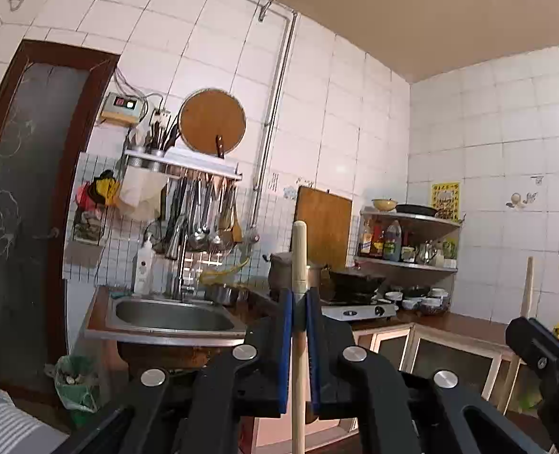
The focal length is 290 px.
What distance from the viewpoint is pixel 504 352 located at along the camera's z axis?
0.96 metres

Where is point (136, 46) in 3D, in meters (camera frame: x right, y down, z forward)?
(-0.779, -0.952, 1.215)

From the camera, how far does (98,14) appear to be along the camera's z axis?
1065 millimetres

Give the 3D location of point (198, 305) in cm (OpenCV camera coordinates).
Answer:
(-36.5, 35.2, 125.6)

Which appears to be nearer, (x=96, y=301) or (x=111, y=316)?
(x=111, y=316)

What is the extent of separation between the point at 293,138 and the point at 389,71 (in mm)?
1318

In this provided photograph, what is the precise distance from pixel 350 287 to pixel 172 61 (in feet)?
5.05

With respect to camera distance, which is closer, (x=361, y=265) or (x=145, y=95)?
(x=145, y=95)

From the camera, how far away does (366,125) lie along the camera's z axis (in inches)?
80.64

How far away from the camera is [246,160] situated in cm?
157.5

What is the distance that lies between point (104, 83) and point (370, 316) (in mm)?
1777

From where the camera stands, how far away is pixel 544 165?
1281 millimetres

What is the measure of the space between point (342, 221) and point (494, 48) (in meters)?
1.84

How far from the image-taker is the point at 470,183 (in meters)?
1.79

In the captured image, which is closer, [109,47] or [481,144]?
[109,47]

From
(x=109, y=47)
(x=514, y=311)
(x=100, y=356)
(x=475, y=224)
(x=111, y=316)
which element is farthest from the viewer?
(x=475, y=224)

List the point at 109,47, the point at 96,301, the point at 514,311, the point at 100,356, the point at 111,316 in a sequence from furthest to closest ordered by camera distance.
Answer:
the point at 514,311 > the point at 109,47 > the point at 96,301 > the point at 111,316 > the point at 100,356

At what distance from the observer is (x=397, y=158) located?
7.371 feet

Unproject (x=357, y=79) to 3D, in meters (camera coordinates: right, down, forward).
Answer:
(0.588, -1.138, 2.003)

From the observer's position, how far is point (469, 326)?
135.4 cm

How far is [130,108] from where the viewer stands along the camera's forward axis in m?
1.20

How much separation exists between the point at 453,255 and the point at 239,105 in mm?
1711

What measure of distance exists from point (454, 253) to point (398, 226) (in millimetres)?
463
